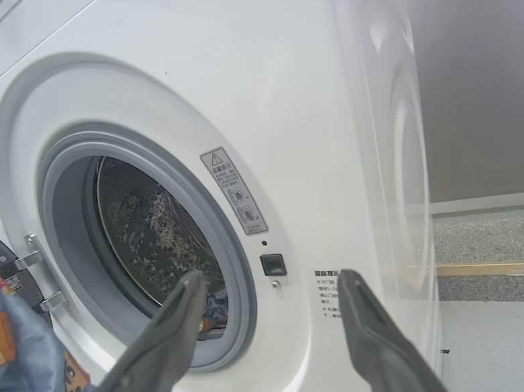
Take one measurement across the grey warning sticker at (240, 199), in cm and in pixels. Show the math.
True span ≈ 8.5 cm
Endpoints: (211, 151), (261, 233)
Span in the image = √((261 - 211)² + (233 - 151)²) = 96 px
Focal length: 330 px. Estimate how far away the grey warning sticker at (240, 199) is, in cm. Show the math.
Depth = focal length × true span / span in the image = 330 × 8.5 / 96 = 29.2 cm
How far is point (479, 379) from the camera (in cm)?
68.1
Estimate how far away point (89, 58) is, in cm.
29.1
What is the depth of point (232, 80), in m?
0.24
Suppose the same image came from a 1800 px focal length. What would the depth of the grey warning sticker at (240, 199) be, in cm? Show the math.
Depth = focal length × true span / span in the image = 1800 × 8.5 / 96 = 159.4 cm
